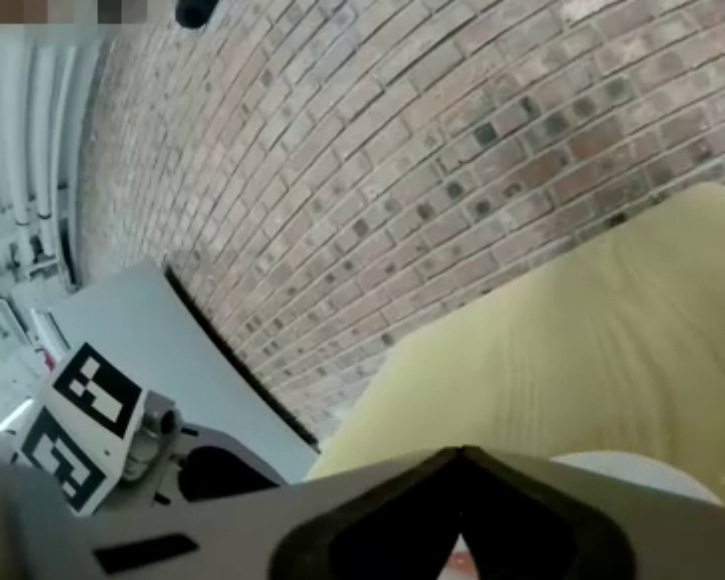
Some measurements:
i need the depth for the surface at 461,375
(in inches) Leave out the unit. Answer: 12.5
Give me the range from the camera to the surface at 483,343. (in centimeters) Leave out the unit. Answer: 34.2
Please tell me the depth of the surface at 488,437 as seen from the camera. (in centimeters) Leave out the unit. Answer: 20.0
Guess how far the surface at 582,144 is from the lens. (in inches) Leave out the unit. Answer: 17.3
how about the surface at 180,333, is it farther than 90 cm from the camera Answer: yep
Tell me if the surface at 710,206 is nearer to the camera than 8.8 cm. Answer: nope
